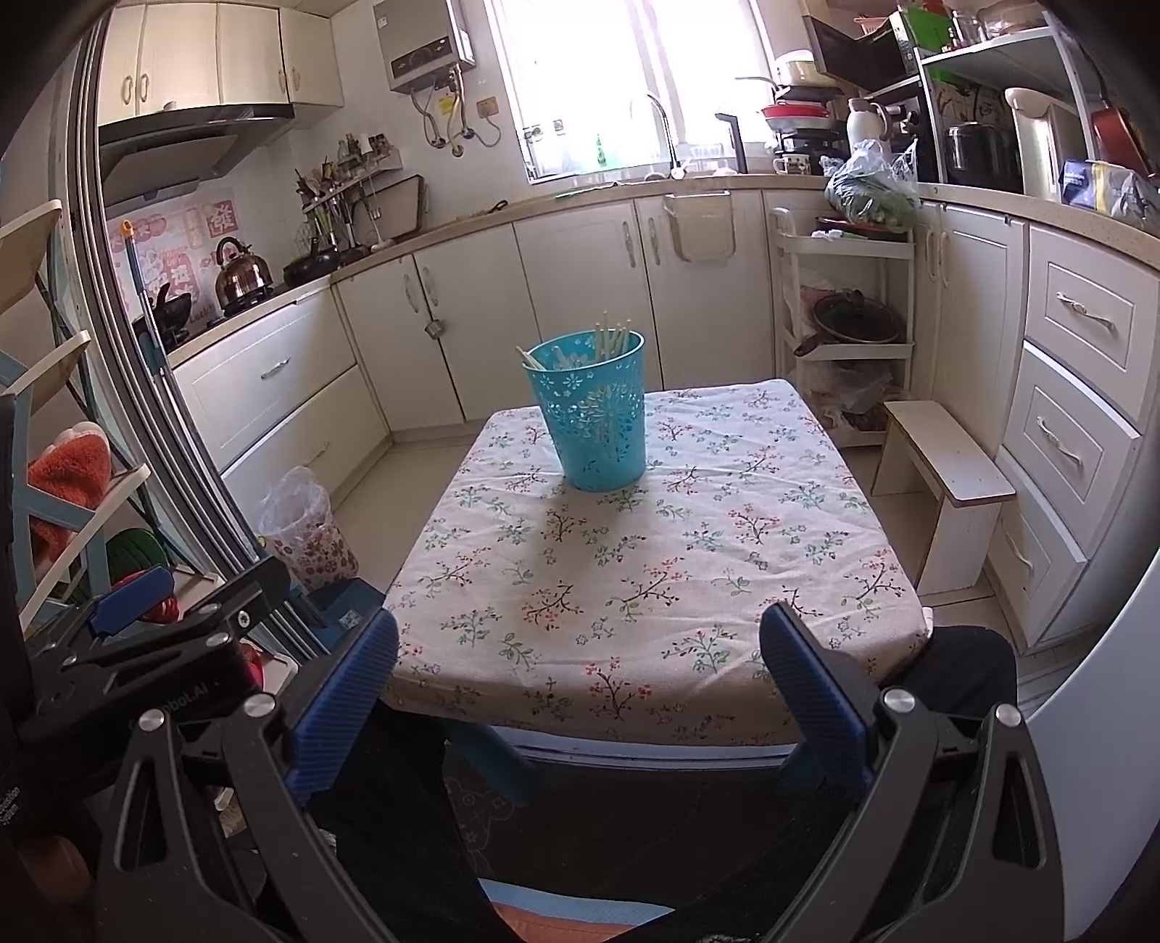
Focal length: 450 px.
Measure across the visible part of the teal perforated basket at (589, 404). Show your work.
Physical span ≈ 19.5 cm
Opposite edges: (584, 331), (585, 490)
Apparent span = √((585 - 584)² + (490 - 331)²) = 159 px
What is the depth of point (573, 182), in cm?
153.9
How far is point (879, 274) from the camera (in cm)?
99.6
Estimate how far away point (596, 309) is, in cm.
130.6
